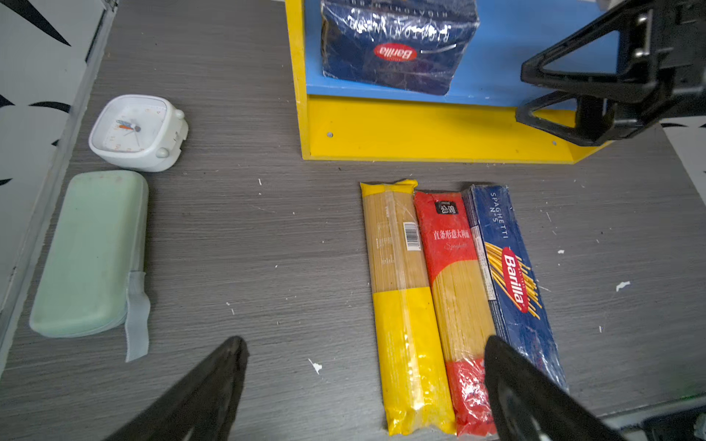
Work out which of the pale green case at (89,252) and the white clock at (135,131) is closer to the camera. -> The pale green case
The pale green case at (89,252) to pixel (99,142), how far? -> 134 mm
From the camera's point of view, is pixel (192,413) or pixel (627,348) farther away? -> Pixel (627,348)
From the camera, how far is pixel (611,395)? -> 346 mm
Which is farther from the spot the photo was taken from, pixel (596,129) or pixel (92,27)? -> Pixel (92,27)
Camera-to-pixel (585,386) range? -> 344 mm
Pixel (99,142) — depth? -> 307 mm
